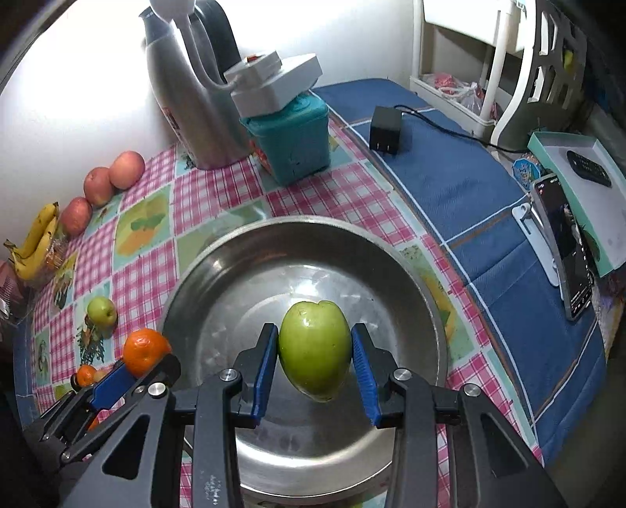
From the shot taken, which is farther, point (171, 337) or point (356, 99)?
point (356, 99)

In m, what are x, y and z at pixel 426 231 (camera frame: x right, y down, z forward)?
(0.113, -0.037, 0.216)

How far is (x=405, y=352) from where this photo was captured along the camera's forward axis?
16.7 cm

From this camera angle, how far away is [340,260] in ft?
0.669

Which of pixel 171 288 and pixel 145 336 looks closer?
pixel 145 336

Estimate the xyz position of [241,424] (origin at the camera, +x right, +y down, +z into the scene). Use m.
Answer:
(-0.024, 0.052, 0.066)

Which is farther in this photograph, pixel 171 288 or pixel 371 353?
pixel 171 288

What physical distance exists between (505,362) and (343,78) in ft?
1.768

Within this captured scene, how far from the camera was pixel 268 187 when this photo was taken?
266 mm

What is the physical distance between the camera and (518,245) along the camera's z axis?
7.68 inches

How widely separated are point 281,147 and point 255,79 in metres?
0.074

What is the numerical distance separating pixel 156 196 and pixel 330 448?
1.248 ft

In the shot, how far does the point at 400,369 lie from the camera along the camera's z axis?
79mm

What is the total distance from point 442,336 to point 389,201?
0.488ft

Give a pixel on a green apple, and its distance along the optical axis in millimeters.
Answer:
(314, 350), 105 millimeters

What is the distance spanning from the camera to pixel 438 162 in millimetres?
254

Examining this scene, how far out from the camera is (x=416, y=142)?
0.272 meters

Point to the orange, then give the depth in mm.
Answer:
(146, 351), 125 mm

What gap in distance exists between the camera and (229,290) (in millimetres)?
213

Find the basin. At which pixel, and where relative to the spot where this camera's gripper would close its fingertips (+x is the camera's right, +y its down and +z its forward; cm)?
(235, 250), offset (-7.0, -5.3, 7.7)
